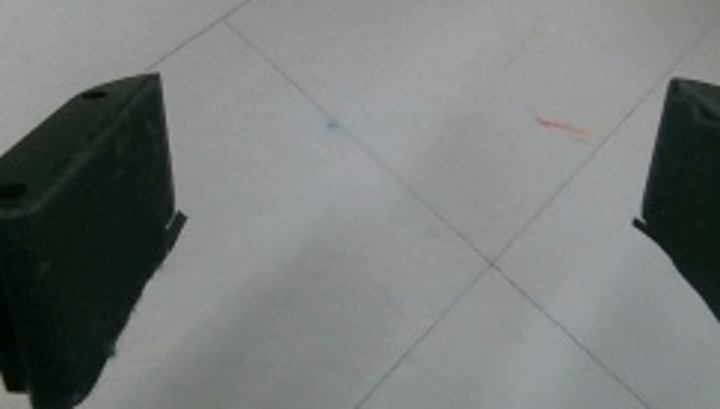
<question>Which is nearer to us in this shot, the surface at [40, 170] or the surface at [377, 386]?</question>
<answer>The surface at [40, 170].</answer>
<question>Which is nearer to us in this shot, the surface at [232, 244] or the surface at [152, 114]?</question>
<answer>The surface at [152, 114].</answer>
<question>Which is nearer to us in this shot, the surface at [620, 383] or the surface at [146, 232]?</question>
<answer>The surface at [146, 232].</answer>
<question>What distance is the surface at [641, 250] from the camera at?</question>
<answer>0.148 meters.</answer>
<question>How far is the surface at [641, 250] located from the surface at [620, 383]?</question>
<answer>0.031 meters.</answer>
